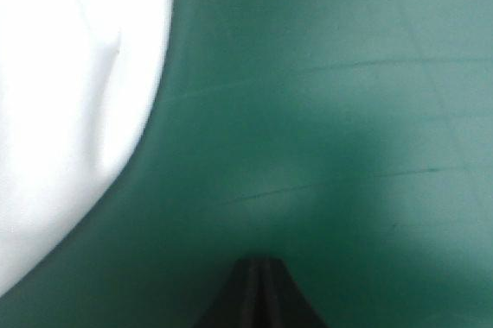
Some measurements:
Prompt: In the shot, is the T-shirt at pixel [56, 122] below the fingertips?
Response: No

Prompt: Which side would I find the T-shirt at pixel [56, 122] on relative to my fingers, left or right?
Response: Left

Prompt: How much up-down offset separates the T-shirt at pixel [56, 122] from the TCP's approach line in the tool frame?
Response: 4.6 cm up

